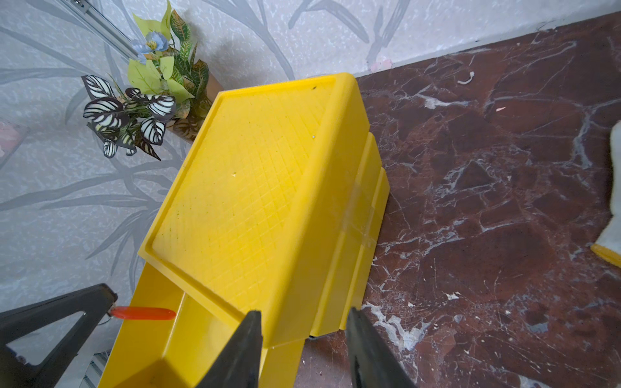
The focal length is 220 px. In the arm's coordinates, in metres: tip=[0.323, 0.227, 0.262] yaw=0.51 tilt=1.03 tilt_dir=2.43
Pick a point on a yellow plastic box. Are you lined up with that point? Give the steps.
Yellow plastic box: at (262, 237)
Spot straight below the gripper: (396, 318)
Offset right in the image ≈ -0.055 m
Offset up in the image ≈ 0.050 m
Image right, in the arm's axes = (cos(yaw), sin(yaw)) = (cos(0.51), sin(0.51)) = (0.873, 0.488)
Image up, in the arm's axes = (-sin(yaw), cos(yaw)) = (-0.488, 0.873)
Move = offset right × image right + offset up × image up = -0.055 × (0.873, 0.488) + 0.050 × (-0.488, 0.873) = (-0.072, 0.017) m
New position = tip + move = (0.323, 0.227) + (-0.072, 0.017) = (0.251, 0.244) m
Distance to move = √((-0.072)² + 0.017²) = 0.074 m
Lined up (within 0.02 m)? 0.074 ≥ 0.02, so no
